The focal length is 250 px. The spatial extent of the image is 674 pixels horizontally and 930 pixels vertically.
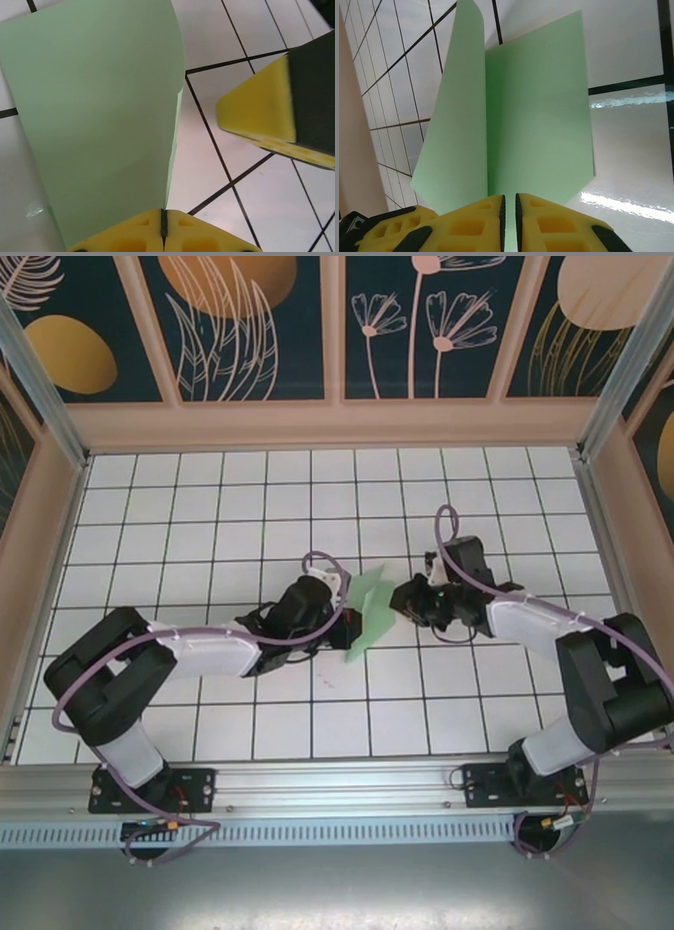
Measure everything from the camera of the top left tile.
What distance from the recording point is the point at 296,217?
9.63 inches

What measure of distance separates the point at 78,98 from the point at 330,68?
0.12 metres

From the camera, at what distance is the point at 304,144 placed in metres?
0.10

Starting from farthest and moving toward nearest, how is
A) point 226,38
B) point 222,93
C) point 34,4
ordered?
point 226,38 > point 222,93 > point 34,4

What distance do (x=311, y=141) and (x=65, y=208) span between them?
0.12m

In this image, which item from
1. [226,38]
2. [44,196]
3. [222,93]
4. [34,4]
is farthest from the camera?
[226,38]

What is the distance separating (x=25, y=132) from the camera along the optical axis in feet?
0.42

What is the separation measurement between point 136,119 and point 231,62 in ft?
0.51

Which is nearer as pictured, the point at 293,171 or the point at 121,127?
the point at 121,127

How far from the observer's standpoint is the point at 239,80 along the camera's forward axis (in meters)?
0.25

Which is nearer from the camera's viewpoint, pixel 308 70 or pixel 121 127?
pixel 308 70

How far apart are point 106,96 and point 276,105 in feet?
0.29

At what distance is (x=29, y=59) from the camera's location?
13.9cm

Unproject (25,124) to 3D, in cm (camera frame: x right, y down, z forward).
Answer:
(-7.6, -0.1, 12.9)

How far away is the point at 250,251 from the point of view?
0.206 ft

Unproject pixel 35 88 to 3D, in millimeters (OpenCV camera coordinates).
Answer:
(-74, -21, 136)

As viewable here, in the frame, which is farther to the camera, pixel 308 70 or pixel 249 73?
pixel 249 73

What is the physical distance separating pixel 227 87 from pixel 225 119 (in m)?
0.12

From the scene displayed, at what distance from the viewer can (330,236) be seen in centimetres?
26.9

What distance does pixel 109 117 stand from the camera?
0.461ft

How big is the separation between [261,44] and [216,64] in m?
0.10

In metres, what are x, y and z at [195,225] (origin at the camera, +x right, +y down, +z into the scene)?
(0.009, 0.031, 0.077)

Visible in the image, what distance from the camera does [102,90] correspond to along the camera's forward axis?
144 mm
